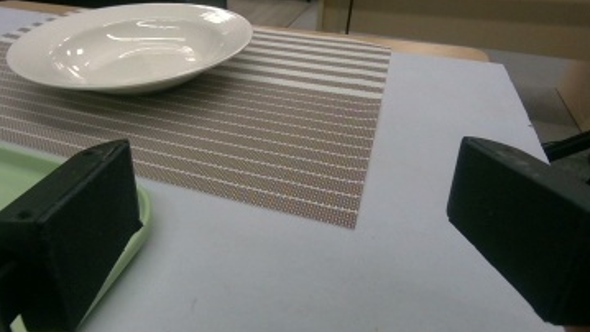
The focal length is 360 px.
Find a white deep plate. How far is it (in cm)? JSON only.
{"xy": [124, 43], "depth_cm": 38.0}
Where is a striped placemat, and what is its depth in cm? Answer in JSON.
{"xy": [273, 138], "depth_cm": 26.0}
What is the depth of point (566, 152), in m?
1.168
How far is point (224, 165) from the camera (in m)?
0.236
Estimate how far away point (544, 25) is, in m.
1.299
